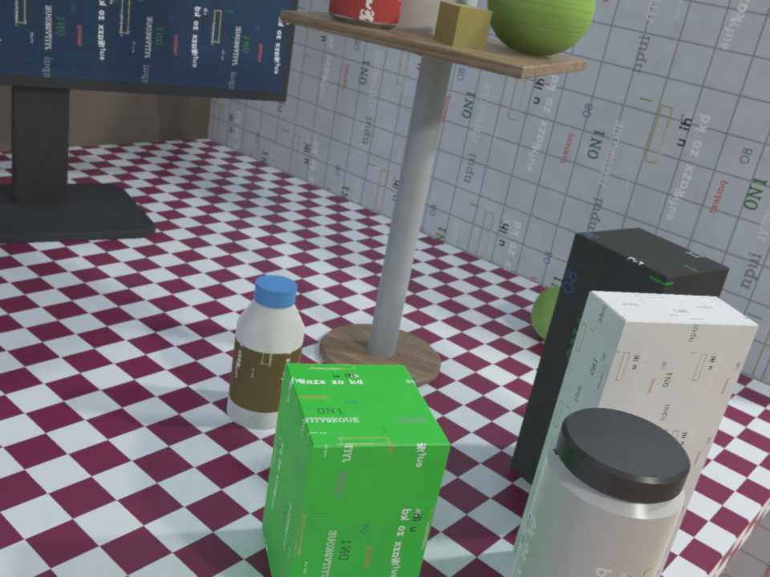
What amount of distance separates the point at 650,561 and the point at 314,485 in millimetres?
168

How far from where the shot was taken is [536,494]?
41.5 centimetres

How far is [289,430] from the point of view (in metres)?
0.438

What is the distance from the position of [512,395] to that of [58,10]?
0.605 m

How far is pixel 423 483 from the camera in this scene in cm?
41.7

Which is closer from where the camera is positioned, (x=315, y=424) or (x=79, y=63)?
(x=315, y=424)

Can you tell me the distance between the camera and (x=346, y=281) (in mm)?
893

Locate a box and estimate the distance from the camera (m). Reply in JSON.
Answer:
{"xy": [351, 473], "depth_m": 0.401}

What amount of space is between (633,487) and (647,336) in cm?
9.3

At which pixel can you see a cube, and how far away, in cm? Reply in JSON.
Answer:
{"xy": [462, 26], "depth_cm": 56.4}

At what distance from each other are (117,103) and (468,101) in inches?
21.53

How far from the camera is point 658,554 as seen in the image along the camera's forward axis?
15.42 inches

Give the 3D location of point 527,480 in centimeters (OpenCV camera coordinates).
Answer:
(10.6, 14.3, 59.9)

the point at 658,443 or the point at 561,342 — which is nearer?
the point at 658,443

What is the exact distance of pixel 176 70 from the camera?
92.7 cm

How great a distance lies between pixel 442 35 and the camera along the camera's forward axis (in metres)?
0.578

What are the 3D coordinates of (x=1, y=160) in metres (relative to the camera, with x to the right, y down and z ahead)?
(-0.509, -0.170, 1.068)

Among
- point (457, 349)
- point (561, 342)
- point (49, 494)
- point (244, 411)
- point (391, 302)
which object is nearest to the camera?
point (49, 494)

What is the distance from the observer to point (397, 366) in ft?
1.565
